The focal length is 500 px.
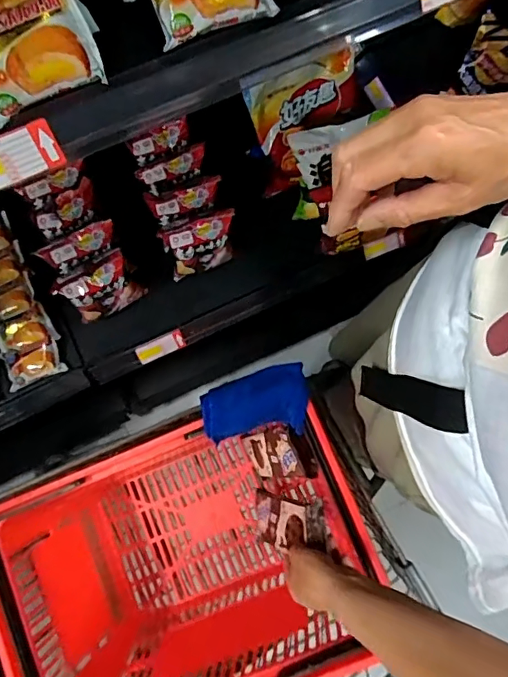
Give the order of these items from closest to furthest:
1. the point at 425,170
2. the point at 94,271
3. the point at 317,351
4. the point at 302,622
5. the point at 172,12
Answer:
the point at 425,170 → the point at 172,12 → the point at 302,622 → the point at 94,271 → the point at 317,351

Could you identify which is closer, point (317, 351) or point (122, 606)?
point (122, 606)

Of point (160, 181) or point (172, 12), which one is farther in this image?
point (160, 181)

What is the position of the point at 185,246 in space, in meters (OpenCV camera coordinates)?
(-0.116, -0.156, 0.827)

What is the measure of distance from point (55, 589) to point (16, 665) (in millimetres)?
201

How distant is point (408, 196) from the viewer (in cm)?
31.0

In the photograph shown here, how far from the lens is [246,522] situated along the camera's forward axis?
33.86 inches

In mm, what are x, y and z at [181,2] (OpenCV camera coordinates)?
(-56, -258, 363)

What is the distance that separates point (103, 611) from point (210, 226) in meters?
0.658

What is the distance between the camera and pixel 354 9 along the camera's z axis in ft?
1.372

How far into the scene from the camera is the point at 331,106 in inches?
33.26

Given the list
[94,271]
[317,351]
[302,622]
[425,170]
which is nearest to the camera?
[425,170]

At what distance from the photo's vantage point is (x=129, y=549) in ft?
2.878

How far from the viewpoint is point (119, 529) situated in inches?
34.52

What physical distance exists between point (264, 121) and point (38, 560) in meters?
0.818

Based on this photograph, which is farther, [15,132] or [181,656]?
[181,656]

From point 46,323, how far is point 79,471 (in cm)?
36.2

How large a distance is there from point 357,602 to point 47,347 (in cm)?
66.5

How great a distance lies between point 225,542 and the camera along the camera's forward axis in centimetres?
86.7

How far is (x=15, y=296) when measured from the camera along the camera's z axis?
892 millimetres

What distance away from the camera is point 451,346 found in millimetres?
359

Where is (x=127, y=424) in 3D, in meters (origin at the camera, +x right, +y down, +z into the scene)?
(-0.311, 0.208, 1.252)

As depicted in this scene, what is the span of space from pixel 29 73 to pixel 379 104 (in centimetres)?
82.3
